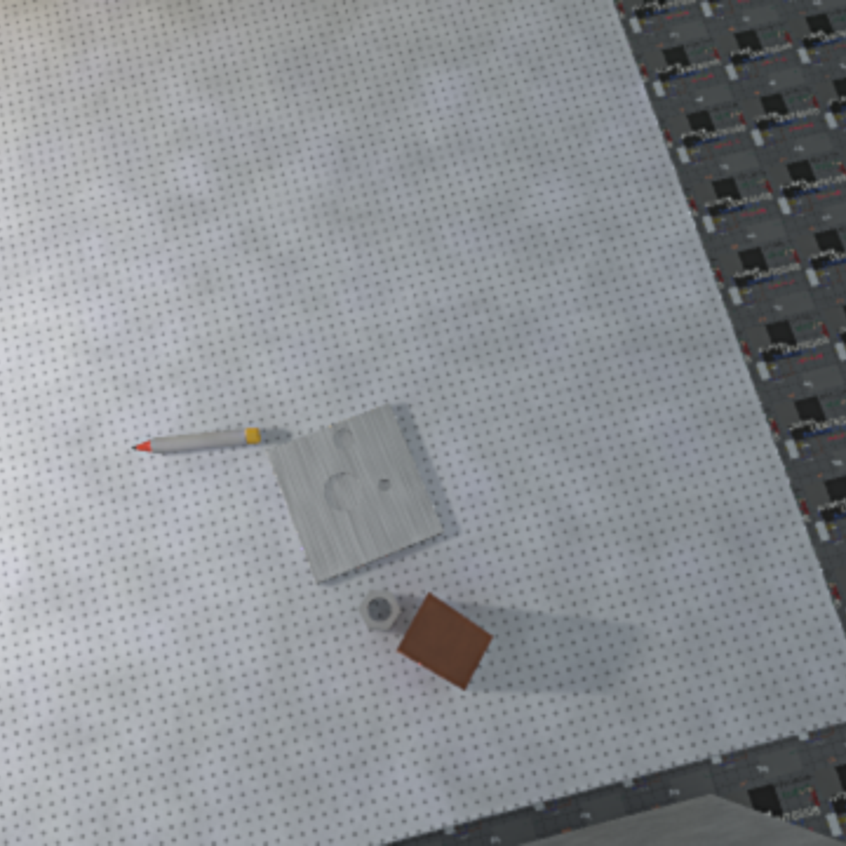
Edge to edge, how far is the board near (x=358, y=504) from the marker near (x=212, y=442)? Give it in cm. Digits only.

1.1

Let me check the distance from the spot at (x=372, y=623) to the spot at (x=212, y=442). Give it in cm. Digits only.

25.8

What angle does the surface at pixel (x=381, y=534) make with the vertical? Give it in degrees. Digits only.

90

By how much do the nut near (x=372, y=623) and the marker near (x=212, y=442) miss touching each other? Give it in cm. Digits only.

20.0

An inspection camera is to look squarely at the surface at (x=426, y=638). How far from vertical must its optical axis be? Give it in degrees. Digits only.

44

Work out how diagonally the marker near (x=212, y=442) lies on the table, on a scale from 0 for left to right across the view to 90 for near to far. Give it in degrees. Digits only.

6

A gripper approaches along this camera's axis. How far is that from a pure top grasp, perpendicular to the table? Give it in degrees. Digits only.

15

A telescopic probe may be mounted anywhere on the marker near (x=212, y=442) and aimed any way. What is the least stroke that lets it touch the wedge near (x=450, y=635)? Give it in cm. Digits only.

24.3

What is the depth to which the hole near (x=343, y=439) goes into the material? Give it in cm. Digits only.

0.4

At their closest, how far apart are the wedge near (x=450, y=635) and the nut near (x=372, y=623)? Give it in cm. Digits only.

1.5

